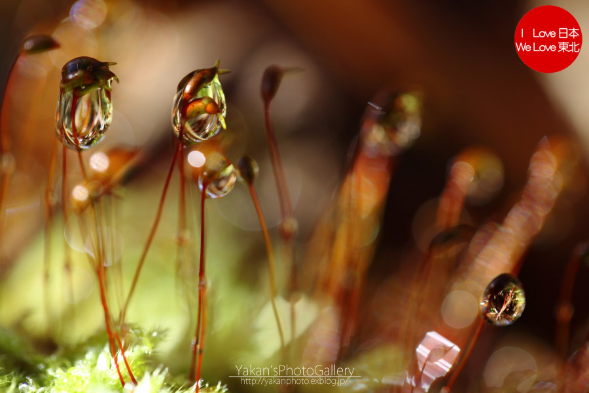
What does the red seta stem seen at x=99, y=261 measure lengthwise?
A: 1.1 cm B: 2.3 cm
A
